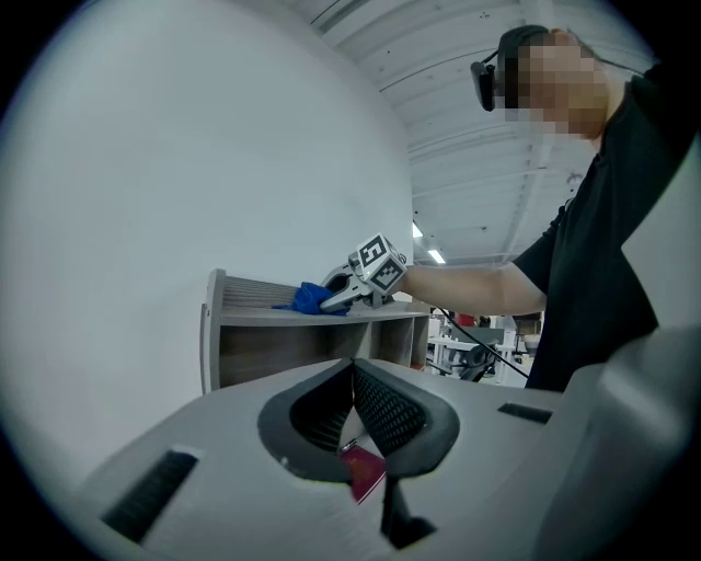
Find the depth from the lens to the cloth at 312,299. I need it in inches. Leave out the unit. 12.7
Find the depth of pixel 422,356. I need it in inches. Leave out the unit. 31.0
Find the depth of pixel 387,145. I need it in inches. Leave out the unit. 33.4
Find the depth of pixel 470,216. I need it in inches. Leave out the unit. 99.7
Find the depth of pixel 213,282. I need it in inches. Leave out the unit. 6.6
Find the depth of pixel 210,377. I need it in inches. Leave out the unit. 5.5
